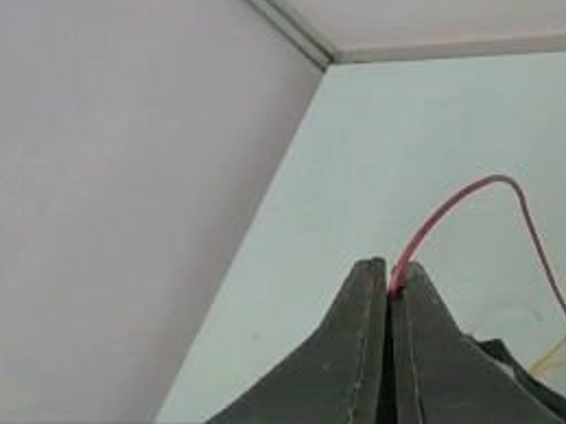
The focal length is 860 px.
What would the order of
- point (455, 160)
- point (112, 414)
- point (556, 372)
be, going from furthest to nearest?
1. point (112, 414)
2. point (455, 160)
3. point (556, 372)

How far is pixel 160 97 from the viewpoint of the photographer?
3.442 feet

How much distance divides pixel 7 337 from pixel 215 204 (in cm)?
29.1

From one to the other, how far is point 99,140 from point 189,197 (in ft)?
0.45

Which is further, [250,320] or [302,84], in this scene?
[302,84]

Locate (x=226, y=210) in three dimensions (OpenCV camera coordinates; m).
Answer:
(-0.070, -0.002, 1.121)

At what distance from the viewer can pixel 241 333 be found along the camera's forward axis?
39.42 inches

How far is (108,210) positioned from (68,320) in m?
0.13

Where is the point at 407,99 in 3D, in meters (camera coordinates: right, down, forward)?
(0.149, -0.134, 1.007)

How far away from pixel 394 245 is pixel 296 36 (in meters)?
0.38

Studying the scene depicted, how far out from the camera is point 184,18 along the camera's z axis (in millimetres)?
1061

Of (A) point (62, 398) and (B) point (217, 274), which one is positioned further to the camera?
(B) point (217, 274)

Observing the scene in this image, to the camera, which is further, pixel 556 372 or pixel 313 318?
pixel 313 318

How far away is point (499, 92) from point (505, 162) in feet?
0.32

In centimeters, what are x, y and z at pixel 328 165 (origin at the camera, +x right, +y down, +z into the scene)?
(5.8, -5.8, 104.6)

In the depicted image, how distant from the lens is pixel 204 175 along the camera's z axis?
3.603 feet

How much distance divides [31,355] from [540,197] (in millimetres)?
574

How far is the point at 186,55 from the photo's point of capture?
106.8cm

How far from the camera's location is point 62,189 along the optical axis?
98.7cm

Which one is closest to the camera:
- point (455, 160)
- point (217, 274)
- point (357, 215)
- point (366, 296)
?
point (366, 296)

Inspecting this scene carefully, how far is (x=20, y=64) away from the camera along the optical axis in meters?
0.94

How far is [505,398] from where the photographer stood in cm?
8.3

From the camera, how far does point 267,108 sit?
3.765 ft
